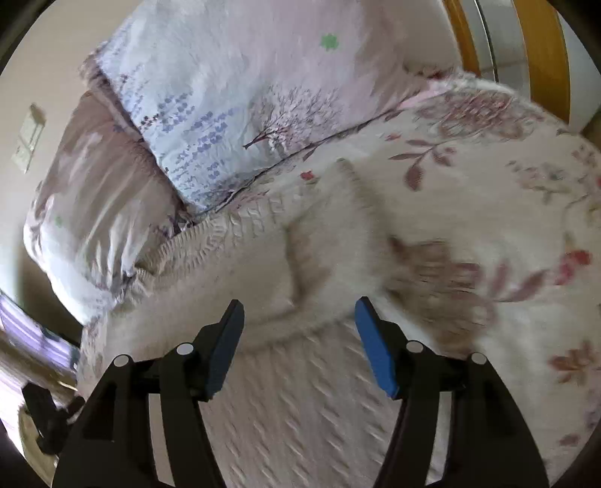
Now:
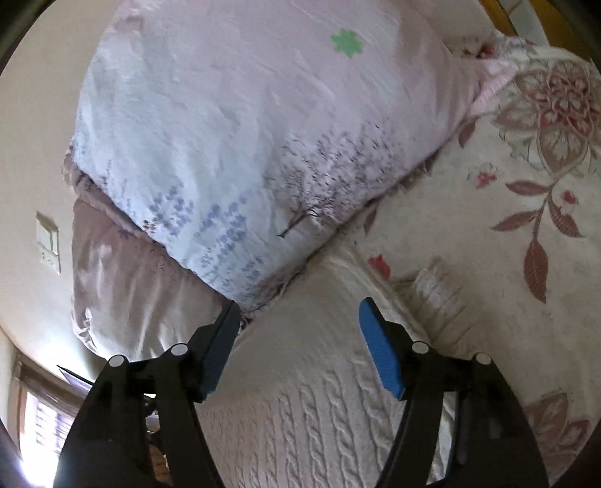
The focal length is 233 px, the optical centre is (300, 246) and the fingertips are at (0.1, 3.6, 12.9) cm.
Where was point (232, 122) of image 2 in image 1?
[245, 64]
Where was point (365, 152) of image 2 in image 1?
[317, 105]
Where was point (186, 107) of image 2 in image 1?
[220, 45]
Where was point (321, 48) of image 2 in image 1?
[313, 40]
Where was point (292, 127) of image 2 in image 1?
[279, 77]
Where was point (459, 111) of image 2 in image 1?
[390, 102]
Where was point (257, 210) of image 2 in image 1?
[237, 123]
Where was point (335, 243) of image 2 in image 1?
[280, 167]
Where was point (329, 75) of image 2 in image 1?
[311, 56]
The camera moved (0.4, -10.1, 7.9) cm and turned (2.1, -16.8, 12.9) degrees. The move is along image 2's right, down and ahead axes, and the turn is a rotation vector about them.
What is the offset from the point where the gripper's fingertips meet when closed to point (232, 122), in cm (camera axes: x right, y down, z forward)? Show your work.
Match in image 1: (245, 64)
Lens distortion: too large to triangulate
Depth by eye: about 14.9 cm
Right of the camera: about -5.0 cm
Down from the camera: about -9.1 cm
From the fingertips = (right, down, depth) - fingertips = (-5.0, -9.1, 14.9) - (0.1, 3.6, 12.9) = (-5.1, -12.7, 2.0) cm
If I closed now, would that point be between the fingertips? no
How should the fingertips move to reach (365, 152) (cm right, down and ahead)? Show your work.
Match in image 1: (317, 105)
Lens distortion: too large to triangulate
Depth by eye: about 16.6 cm
Right of the camera: about 5.1 cm
Down from the camera: about -7.3 cm
From the fingertips = (right, down, depth) - fingertips = (5.1, -7.3, 16.6) - (0.1, 3.6, 12.9) = (5.0, -10.9, 3.7) cm
If I closed now, would that point be between the fingertips? no
